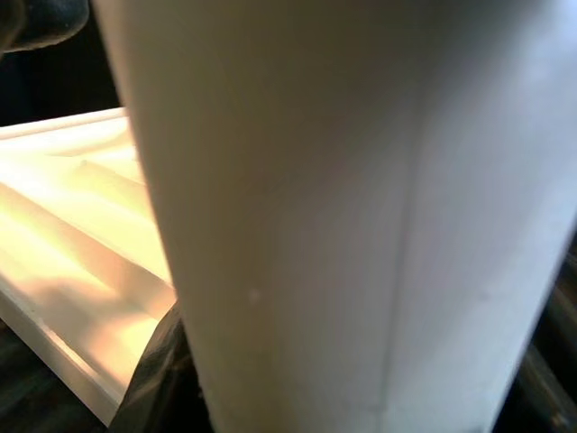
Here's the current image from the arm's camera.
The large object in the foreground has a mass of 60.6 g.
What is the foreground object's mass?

Its mass is 60.6 g.

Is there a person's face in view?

No, no face is visible.

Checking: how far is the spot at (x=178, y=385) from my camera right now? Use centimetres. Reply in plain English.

The range from the camera to the spot at (x=178, y=385) is 6.0cm.

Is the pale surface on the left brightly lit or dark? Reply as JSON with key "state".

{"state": "brightly lit"}

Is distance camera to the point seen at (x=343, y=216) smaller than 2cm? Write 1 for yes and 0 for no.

0

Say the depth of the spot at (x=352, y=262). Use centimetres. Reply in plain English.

The spot at (x=352, y=262) has a depth from the camera of 5.0cm.

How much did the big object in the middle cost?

I can't tell its price from the photo.

